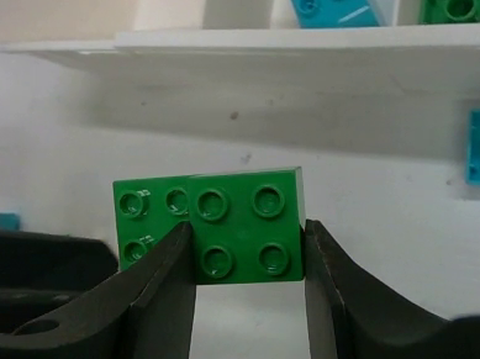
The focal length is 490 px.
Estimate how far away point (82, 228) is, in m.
0.326
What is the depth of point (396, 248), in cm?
23.3
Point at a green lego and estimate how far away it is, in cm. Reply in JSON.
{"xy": [246, 215], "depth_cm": 13.6}
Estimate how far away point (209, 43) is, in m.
0.178
